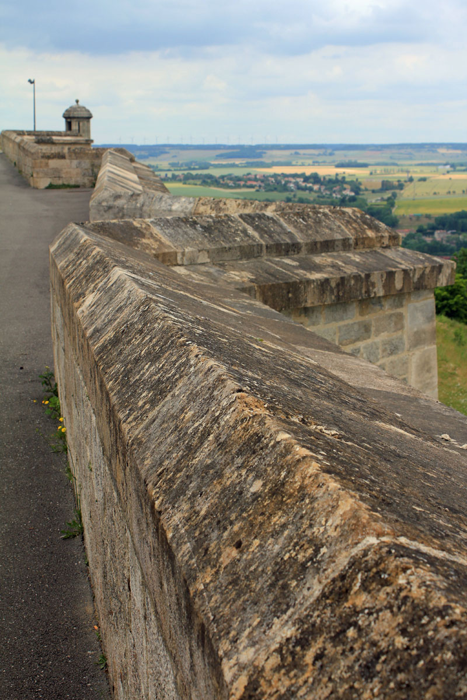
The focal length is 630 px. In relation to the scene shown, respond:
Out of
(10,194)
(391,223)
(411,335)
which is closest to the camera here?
(411,335)

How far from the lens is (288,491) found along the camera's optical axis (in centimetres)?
101

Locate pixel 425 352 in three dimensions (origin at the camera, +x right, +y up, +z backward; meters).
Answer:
(1.83, -0.03, -6.00)

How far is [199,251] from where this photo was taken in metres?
4.78

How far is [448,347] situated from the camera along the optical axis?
52.3 ft

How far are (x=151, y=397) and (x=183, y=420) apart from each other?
224 mm

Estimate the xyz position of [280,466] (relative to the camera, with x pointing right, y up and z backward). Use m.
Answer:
(0.08, -0.20, -1.06)

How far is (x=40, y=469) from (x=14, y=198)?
581 inches

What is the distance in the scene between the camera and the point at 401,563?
80cm

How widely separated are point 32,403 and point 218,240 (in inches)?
75.8

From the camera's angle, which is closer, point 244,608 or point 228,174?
point 244,608

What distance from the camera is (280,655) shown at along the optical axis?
82 centimetres

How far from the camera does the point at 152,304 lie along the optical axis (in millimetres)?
2057

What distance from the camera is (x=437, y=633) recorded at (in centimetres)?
72

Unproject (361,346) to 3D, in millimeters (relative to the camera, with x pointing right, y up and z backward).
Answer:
(1102, 33, -5410)

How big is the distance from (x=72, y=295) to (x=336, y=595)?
2.33 meters

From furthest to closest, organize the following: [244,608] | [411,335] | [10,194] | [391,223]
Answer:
1. [391,223]
2. [10,194]
3. [411,335]
4. [244,608]

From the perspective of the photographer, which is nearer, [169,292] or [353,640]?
[353,640]

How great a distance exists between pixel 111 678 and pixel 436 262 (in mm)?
4668

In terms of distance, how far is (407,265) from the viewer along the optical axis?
5.56 meters

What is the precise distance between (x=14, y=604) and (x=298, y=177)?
144 ft

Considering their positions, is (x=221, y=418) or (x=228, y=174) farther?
(x=228, y=174)

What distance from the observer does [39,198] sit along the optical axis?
17109mm
